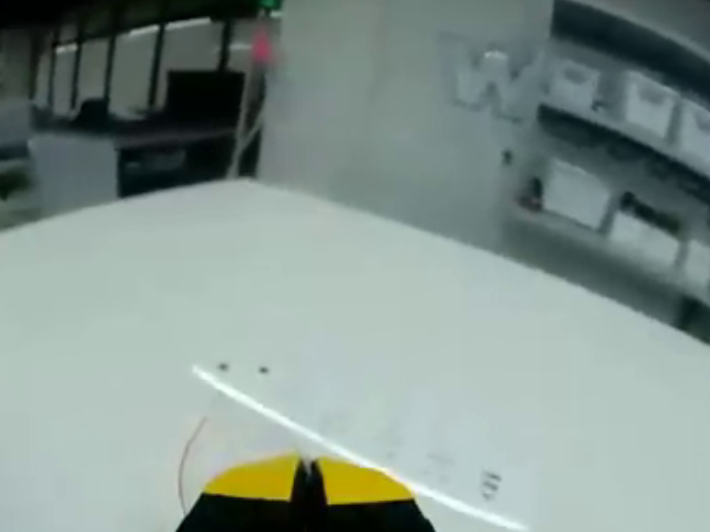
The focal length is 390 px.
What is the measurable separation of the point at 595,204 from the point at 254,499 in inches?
94.23

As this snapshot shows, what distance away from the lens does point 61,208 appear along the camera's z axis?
189.5 centimetres

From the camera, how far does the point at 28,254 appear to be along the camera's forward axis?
39.2 cm

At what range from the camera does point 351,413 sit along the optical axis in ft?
0.948

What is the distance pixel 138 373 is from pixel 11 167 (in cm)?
306.5

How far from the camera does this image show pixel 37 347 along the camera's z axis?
25.3 centimetres

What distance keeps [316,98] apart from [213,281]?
2373mm

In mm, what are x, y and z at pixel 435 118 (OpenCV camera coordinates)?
(564, -984, 2445)

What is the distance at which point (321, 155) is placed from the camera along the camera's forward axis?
8.593 feet

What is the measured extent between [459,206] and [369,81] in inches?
40.08

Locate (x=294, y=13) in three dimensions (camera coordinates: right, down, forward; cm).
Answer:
(-36.3, -180.8, 232.7)

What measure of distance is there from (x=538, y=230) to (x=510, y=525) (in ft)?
7.173

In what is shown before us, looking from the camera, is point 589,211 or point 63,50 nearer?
point 589,211

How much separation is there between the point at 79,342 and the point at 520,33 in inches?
111.50

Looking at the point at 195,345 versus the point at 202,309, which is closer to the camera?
the point at 195,345

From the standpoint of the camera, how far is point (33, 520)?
126 mm

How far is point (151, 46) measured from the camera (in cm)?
300.8

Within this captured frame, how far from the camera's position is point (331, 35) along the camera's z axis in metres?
2.329

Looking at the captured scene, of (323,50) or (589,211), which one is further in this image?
(323,50)

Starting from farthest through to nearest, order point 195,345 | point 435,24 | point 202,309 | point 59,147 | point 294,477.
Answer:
point 435,24 → point 59,147 → point 202,309 → point 195,345 → point 294,477

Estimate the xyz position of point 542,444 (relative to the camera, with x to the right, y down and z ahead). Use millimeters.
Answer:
(170, 153, 288)

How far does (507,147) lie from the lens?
2.351 meters

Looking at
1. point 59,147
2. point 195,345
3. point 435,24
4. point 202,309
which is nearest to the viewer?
point 195,345
